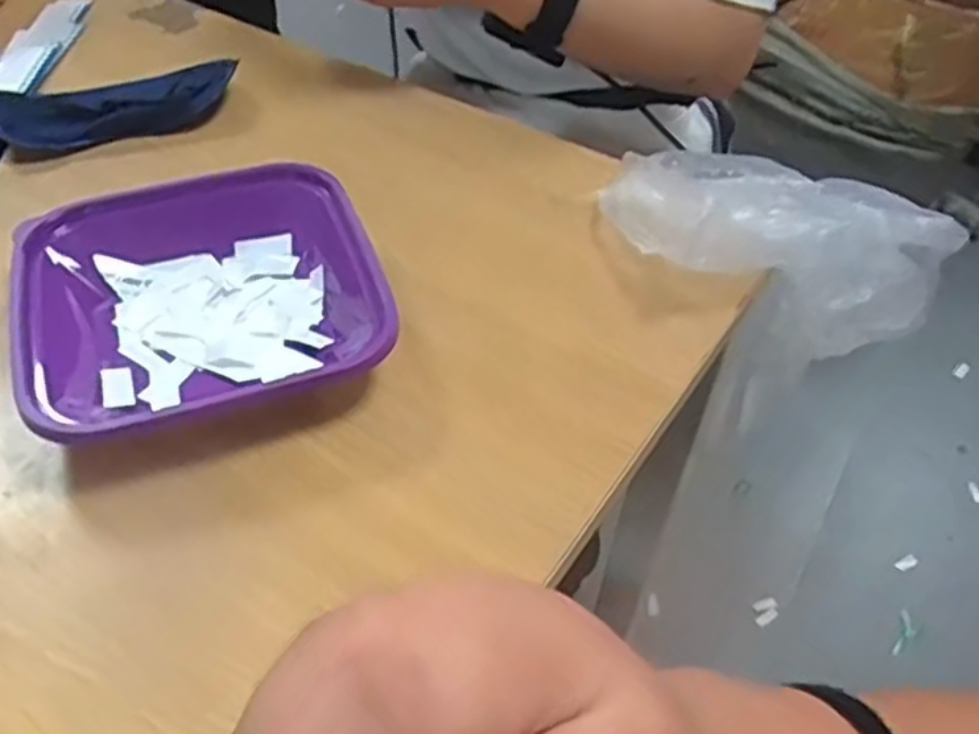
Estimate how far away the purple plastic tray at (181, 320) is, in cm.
47.2
